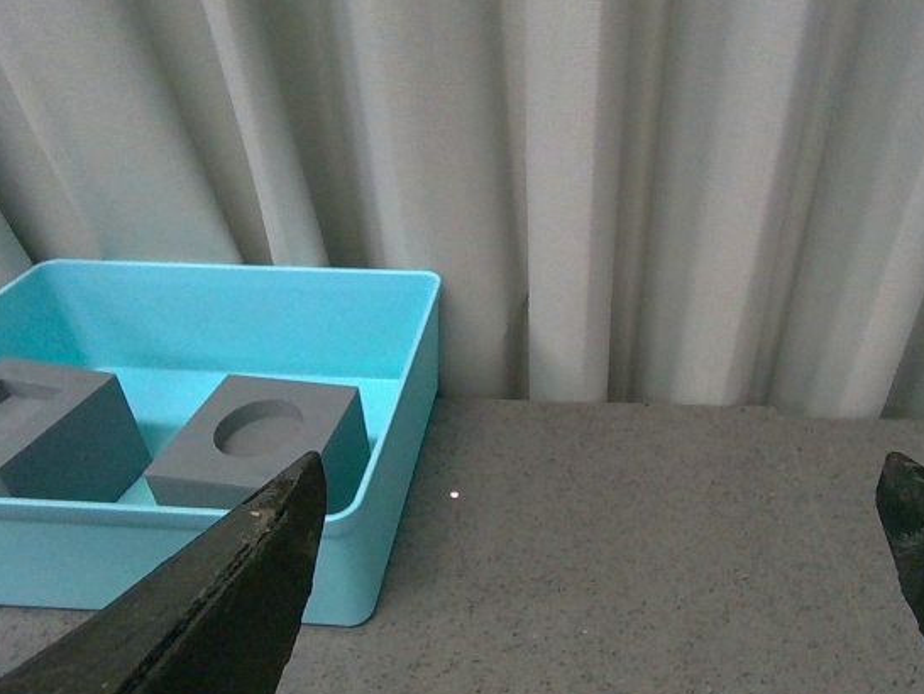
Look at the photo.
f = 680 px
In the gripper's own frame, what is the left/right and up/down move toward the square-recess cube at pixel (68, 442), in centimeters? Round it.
Move 29 cm to the left and 20 cm down.
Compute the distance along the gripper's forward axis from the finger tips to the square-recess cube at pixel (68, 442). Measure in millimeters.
Still 235 mm.
